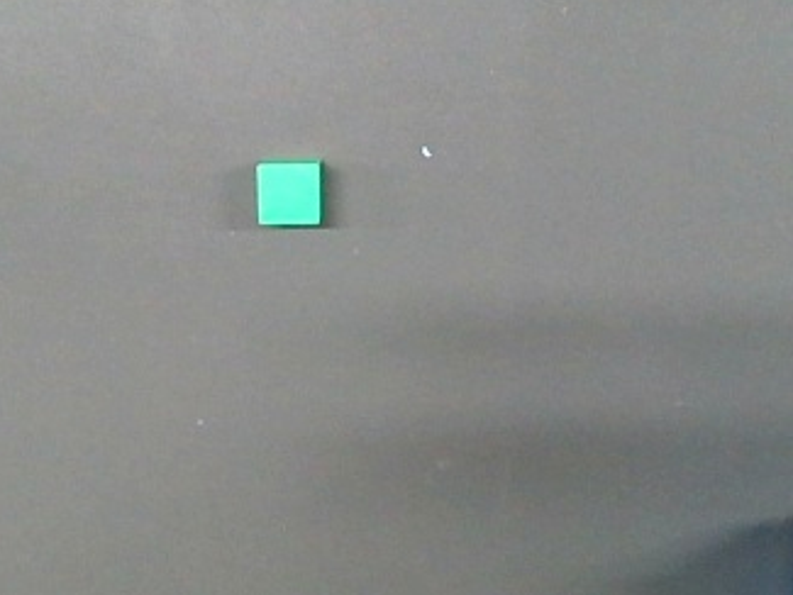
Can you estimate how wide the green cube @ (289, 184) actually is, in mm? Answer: 37 mm
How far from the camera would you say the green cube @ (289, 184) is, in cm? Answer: 54.8 cm
